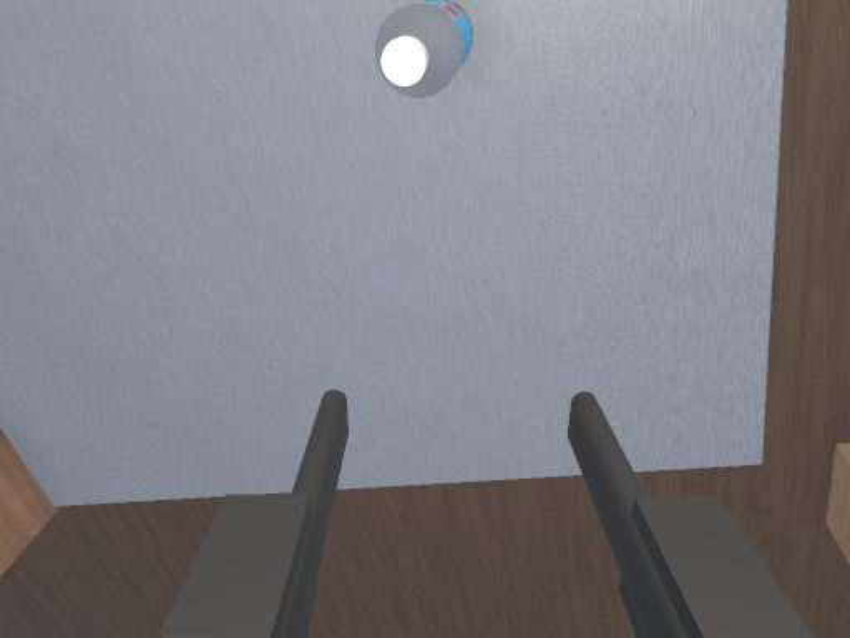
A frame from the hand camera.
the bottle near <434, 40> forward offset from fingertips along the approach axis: 30.9 cm.
